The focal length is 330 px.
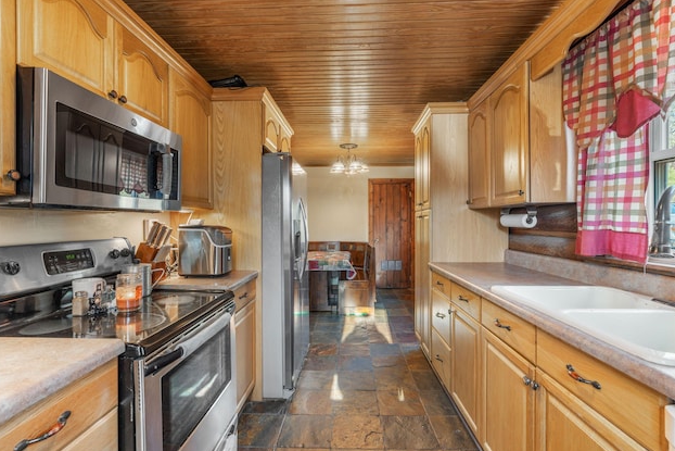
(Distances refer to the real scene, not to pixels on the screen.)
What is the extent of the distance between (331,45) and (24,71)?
1.53 meters

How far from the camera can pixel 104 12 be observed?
1337mm

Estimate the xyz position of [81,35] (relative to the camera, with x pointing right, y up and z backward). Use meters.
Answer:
(-0.94, 0.70, -1.23)

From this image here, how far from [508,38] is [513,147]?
0.66 m

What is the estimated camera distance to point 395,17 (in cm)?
179

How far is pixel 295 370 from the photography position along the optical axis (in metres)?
2.42

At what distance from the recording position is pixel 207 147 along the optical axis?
2.23m

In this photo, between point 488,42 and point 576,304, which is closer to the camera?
point 576,304

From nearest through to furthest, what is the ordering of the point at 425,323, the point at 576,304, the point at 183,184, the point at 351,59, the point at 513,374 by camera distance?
the point at 513,374 → the point at 576,304 → the point at 183,184 → the point at 351,59 → the point at 425,323

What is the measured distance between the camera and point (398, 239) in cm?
601

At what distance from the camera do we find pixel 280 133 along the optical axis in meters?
2.92

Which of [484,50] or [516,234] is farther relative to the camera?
[516,234]

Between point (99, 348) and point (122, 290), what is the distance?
47 centimetres

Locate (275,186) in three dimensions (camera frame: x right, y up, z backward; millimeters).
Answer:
(-423, 264, -2263)

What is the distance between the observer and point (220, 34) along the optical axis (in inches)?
76.3

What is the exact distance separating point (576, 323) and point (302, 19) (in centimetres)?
184

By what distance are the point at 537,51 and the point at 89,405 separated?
230 cm

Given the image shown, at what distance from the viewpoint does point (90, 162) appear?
46.9 inches

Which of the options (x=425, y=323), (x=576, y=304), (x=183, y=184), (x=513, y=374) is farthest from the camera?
(x=425, y=323)

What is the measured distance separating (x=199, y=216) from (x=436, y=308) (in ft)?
6.03

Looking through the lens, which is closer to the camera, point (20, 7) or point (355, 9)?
point (20, 7)

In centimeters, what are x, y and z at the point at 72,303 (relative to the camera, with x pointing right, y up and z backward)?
(-103, -30, -129)

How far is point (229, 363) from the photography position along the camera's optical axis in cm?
168
